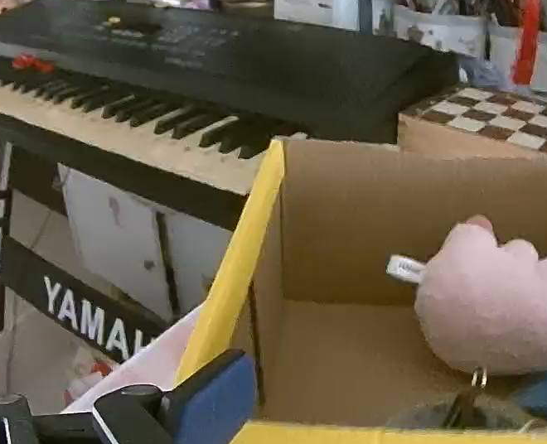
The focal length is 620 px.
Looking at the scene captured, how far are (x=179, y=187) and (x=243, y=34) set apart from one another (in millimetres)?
315

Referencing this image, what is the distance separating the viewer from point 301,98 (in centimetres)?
64.2

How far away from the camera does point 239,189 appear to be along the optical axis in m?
0.535

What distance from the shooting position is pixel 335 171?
0.358 m

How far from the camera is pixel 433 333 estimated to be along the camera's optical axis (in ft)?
1.053

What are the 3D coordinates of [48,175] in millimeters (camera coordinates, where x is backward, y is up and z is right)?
(-1932, 145, -743)

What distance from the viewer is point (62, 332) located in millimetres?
1248

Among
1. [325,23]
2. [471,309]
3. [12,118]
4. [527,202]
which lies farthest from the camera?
[325,23]

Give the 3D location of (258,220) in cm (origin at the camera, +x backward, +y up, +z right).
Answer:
(-30.0, 0.1, -0.7)

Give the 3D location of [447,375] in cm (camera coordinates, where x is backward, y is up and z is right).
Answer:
(-34.0, -9.0, 9.8)

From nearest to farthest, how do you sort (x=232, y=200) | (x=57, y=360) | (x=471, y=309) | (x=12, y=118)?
(x=471, y=309)
(x=232, y=200)
(x=12, y=118)
(x=57, y=360)

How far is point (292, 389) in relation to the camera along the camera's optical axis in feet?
1.131

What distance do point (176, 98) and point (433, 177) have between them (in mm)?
436

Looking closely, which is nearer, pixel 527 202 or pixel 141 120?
pixel 527 202

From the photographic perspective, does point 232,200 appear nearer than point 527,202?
No

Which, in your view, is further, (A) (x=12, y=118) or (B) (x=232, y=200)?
(A) (x=12, y=118)

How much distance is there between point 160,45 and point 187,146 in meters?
0.272

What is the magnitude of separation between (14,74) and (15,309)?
0.596 metres

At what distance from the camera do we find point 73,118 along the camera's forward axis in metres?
0.704

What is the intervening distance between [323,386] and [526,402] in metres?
0.114

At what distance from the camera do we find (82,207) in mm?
1405

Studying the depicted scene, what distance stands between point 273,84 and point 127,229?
28.74 inches

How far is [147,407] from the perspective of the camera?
0.104 meters
